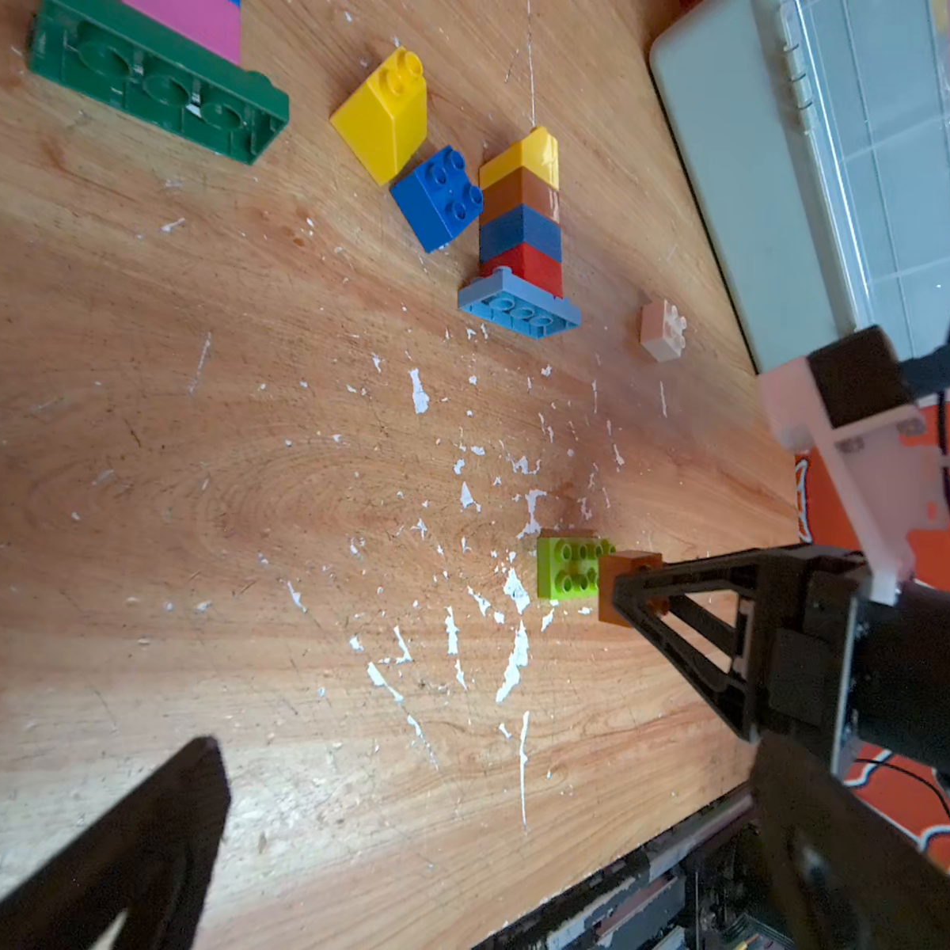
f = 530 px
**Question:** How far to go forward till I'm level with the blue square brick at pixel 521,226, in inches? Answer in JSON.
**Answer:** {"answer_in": 8.8}

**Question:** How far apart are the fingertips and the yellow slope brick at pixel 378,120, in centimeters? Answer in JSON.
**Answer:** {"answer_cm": 22.1}

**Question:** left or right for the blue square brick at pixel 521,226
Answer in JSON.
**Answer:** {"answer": "right"}

